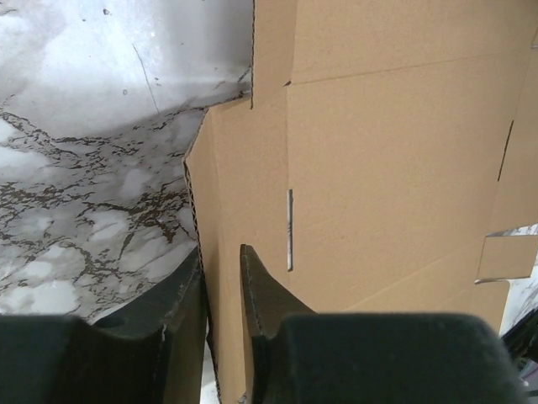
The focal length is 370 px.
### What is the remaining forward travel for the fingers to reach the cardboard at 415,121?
About 5.3 in.

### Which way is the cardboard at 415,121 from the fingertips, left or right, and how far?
Looks like 5.3 in right.

